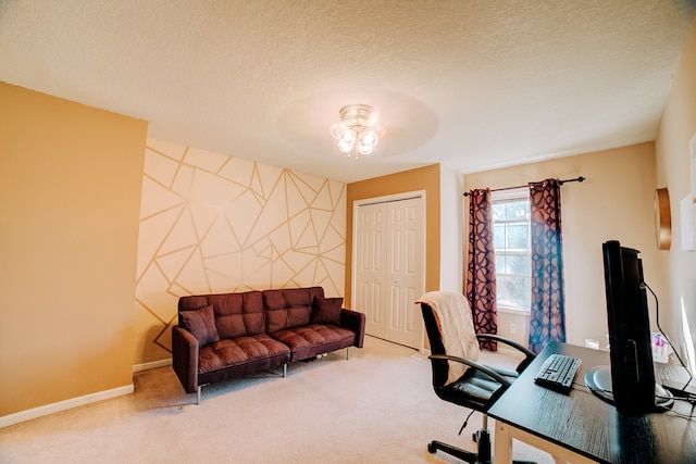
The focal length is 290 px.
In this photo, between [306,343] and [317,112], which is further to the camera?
[306,343]

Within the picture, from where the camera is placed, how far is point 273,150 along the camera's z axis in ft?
11.6

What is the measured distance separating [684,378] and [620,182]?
246 cm

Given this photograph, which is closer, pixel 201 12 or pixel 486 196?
pixel 201 12

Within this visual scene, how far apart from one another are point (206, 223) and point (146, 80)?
5.94 ft

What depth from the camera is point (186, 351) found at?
2.39 metres

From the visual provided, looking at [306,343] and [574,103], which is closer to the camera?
[574,103]

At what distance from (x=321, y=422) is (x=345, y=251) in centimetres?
309

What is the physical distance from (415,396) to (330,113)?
2.70m

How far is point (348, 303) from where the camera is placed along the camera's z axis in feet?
16.4

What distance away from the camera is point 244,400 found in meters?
2.54

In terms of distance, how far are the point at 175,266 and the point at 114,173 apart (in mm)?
1217

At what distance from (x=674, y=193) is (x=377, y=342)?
3.48 metres

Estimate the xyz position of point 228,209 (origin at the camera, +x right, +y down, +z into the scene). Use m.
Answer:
(-1.57, -0.30, 3.78)

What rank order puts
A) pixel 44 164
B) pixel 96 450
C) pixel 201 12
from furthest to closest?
pixel 44 164 → pixel 96 450 → pixel 201 12

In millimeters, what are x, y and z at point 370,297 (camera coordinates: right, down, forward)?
(367, 1074, 4707)

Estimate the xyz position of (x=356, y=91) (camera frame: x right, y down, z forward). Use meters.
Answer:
(0.06, -1.07, 2.18)

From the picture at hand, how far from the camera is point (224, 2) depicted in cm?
145

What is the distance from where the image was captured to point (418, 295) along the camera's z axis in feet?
13.1

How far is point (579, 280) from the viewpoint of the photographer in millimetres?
3301

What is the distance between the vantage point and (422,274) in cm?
394

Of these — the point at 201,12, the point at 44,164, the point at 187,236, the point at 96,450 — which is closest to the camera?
the point at 201,12

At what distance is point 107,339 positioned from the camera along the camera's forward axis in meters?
2.52
